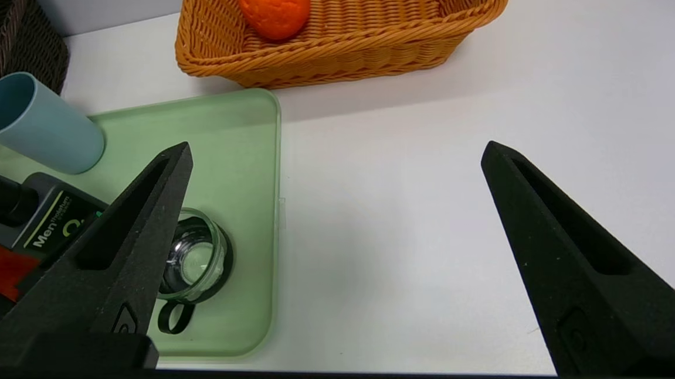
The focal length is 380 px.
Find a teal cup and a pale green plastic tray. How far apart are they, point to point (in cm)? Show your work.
Teal cup: pixel (24, 117), depth ≈ 34.5 cm
Pale green plastic tray: pixel (227, 123), depth ≈ 41.7 cm
Difference in the image plane ≈ 17.1 cm
Depth difference = 41.7 − 34.5 = 7.2 cm
Distance = √(difference in the image plane² + depth difference²) = √(17.1² + 7.2²) = 18.6 cm
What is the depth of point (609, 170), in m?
0.314
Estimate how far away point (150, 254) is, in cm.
9.2
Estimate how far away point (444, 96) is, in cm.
38.3
